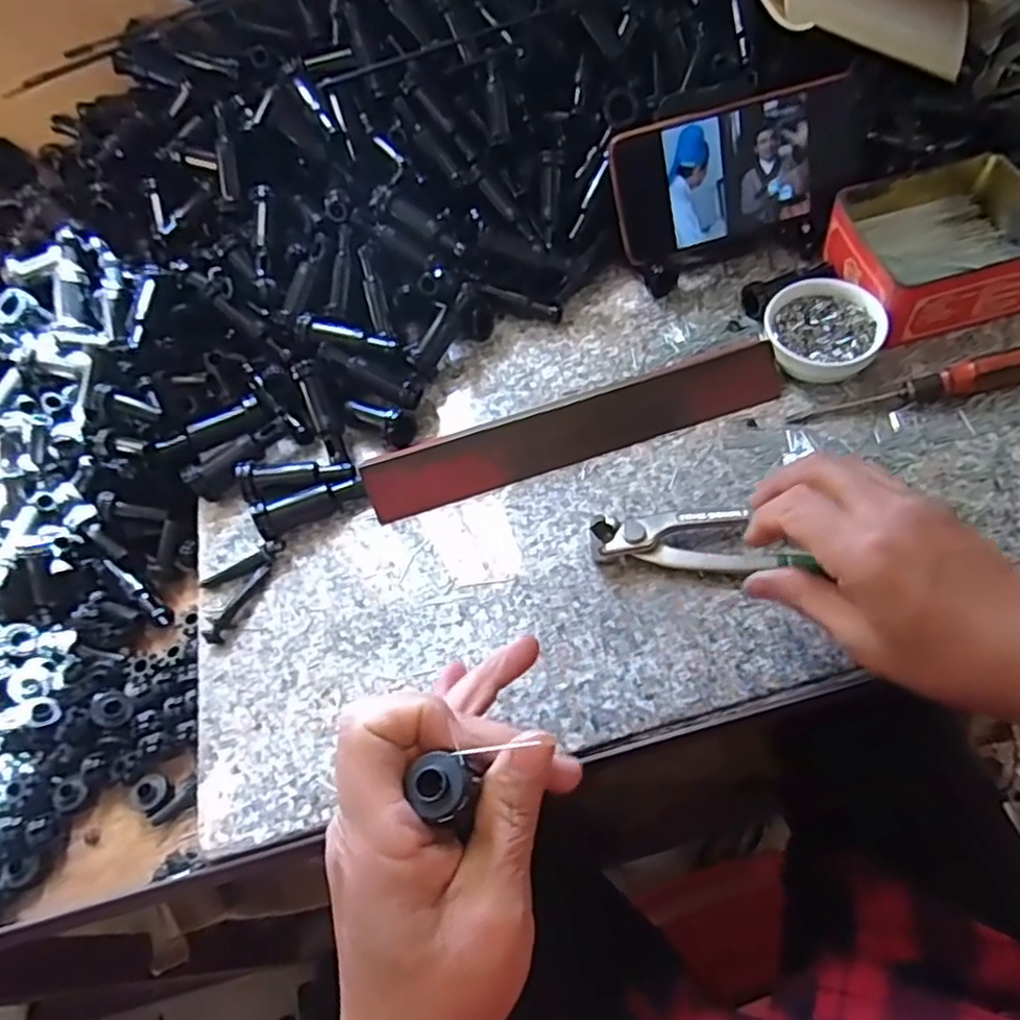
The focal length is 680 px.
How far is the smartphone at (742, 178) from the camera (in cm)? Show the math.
Opposite edges: (616, 208), (863, 144)
Actual span parallel to the image plane ≈ 16.9 cm
Span in the image = √((863 - 616)² + (208 - 144)²) = 255 px
Depth = focal length × actual span / span in the image = 680 × 16.9 / 255 = 45.1 cm
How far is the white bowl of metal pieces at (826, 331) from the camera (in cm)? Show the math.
Opposite edges: (763, 329), (889, 329)
Actual span parallel to the image plane ≈ 8.0 cm
Span in the image = 889 - 763 = 126 px
Depth = focal length × actual span / span in the image = 680 × 8.0 / 126 = 43.2 cm
